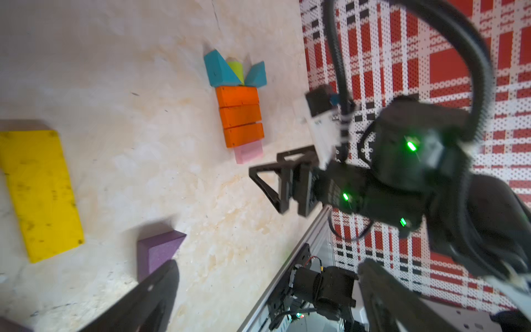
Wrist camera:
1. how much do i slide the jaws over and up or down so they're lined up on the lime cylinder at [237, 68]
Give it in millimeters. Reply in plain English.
49 millimeters to the left and 81 millimeters up, then it's aligned.
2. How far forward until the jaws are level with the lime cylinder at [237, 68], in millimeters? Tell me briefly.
Roughly 273 millimeters ahead of the tips.
